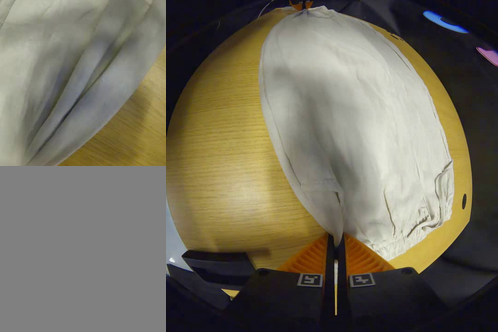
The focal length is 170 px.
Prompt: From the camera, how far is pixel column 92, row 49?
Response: approx. 5.1 in

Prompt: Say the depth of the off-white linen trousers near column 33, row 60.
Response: approx. 5.4 in

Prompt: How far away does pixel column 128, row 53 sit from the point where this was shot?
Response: approx. 4.9 in

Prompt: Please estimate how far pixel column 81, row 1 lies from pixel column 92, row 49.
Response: approx. 2.1 in

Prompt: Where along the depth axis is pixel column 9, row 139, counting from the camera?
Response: approx. 5.2 in

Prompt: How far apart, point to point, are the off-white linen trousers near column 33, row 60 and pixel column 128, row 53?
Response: approx. 3.0 in

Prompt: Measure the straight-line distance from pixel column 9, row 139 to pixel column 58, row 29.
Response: approx. 4.6 in

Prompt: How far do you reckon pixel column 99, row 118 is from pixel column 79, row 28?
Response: approx. 3.2 in

